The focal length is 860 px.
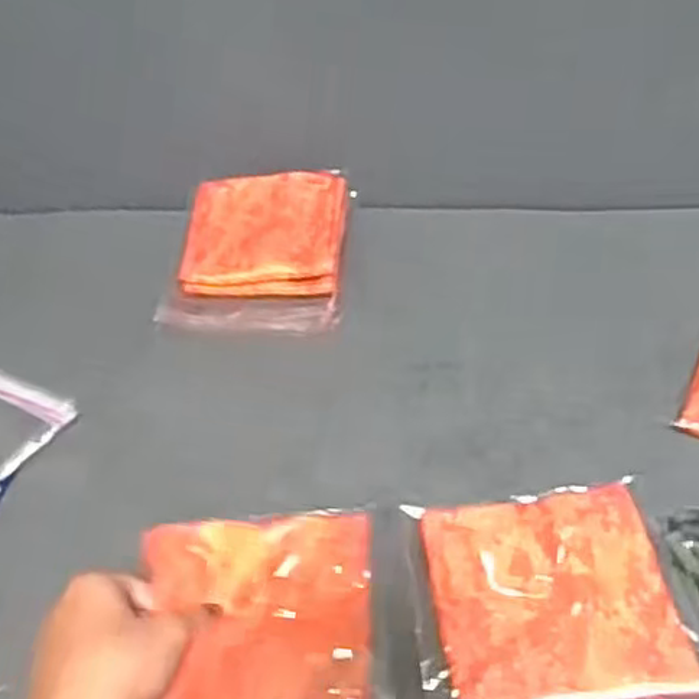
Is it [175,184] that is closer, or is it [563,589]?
[563,589]

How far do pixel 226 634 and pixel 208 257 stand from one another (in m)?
0.319

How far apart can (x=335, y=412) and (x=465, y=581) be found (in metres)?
0.164

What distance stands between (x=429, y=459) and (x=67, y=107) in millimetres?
417

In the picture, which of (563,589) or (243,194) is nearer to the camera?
(563,589)

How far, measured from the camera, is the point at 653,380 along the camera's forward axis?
57.3 cm

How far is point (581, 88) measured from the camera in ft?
2.438

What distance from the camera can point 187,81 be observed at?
2.387ft

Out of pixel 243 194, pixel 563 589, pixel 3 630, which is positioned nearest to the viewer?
pixel 563 589

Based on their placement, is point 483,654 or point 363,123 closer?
point 483,654

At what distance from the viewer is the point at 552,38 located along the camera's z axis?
75.0cm

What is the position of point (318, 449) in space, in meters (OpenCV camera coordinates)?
(-0.020, 0.066, 0.567)

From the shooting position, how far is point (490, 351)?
63.2 centimetres

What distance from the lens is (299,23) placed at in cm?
75.9

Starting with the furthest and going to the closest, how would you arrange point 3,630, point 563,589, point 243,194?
point 243,194
point 3,630
point 563,589

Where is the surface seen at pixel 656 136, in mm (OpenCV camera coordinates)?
(257, -179, 710)

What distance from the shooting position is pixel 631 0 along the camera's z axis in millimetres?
721

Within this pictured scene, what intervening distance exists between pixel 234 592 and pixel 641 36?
0.562 metres

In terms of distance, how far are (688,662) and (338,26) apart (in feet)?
1.927

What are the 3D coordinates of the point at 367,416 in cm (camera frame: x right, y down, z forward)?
(1.2, 4.6, 58.9)

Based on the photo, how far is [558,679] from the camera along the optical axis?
42.7 centimetres

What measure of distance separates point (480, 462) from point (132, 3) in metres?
0.465

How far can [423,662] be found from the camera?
0.444m
